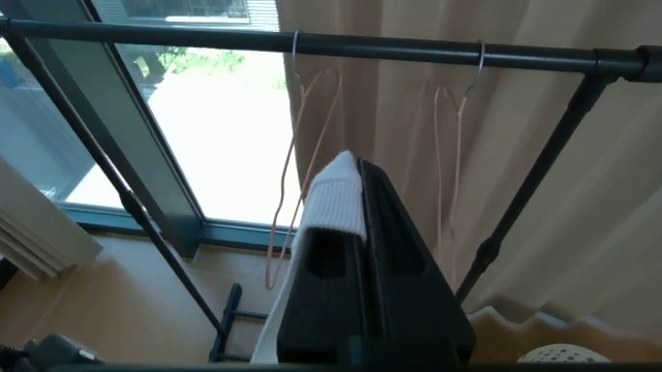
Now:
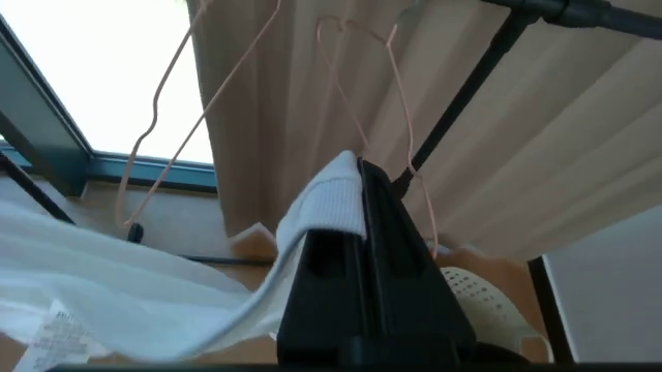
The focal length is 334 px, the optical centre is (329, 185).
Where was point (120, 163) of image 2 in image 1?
[226, 229]
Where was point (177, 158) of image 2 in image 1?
[276, 223]
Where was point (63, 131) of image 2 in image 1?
[186, 202]
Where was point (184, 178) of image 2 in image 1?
[284, 242]
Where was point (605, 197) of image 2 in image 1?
out of view
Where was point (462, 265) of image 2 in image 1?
[582, 342]
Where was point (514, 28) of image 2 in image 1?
[592, 89]
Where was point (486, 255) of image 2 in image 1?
[615, 332]
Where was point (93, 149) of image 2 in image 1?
[206, 216]
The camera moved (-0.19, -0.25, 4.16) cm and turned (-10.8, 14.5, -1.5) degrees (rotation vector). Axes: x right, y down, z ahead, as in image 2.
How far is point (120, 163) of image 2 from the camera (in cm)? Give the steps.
Match in image 1: (226, 229)
Lens distortion: small
Without the rotation = (226, 229) rotated by (10.8, -14.5, 1.5) degrees = (124, 163)
Disparity in x = 124 - 120 = 4 px, too small to triangulate
Depth: about 133.3 cm
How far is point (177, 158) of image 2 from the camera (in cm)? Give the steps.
Match in image 1: (276, 223)
Lens distortion: small
Without the rotation = (276, 223) rotated by (10.8, -14.5, 1.5) degrees = (184, 157)
Disparity in x = 184 - 177 = 7 px, too small to triangulate
Depth: about 134.9 cm
